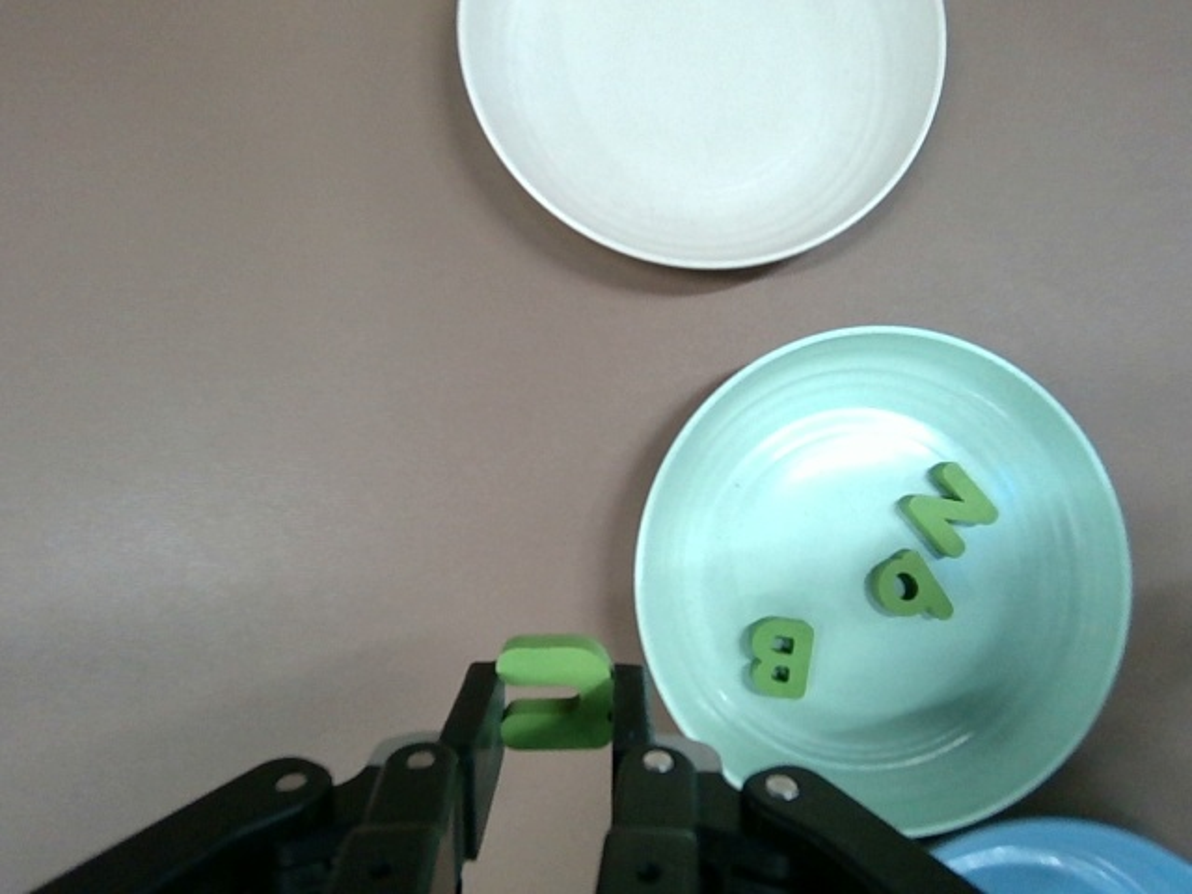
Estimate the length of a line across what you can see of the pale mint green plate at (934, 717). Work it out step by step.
Actual size ≈ 19.4 cm
Opposite edges: (649, 503), (1124, 642)
Size in pixels = √((1124 - 649)² + (642 - 503)²) = 495 px
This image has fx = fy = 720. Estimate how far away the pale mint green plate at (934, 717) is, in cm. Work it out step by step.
Distance = focal length × actual size / size in pixels = 720 × 19.4 / 495 = 28.2 cm
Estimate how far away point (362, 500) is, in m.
0.298
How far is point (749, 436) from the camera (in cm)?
29.7
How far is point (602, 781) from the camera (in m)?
0.297
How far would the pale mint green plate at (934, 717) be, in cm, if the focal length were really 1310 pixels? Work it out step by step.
Distance = focal length × actual size / size in pixels = 1310 × 19.4 / 495 = 51.3 cm
